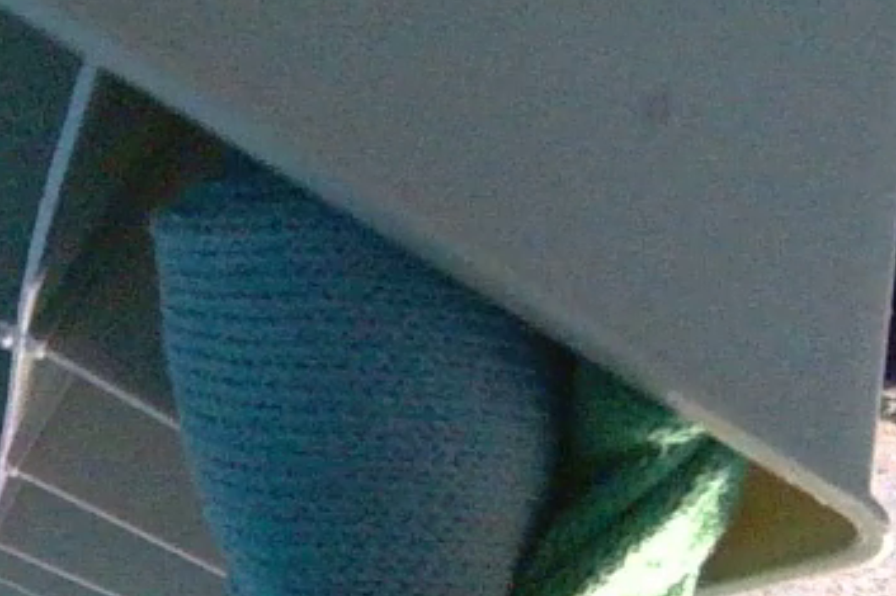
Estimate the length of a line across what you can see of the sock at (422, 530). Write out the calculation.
Actual size ≈ 2.7 cm
Endpoints: (225, 550), (533, 519)
Apparent size = √((533 - 225)² + (550 - 519)²) = 310 px
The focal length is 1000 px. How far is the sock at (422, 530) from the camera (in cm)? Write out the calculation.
Distance = focal length × actual size / apparent size = 1000 × 2.7 / 310 = 8.7 cm
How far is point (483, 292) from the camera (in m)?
0.08
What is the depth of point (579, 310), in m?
0.08
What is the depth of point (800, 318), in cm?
8.9
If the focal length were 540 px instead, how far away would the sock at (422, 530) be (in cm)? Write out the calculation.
Distance = focal length × actual size / apparent size = 540 × 2.7 / 310 = 4.7 cm
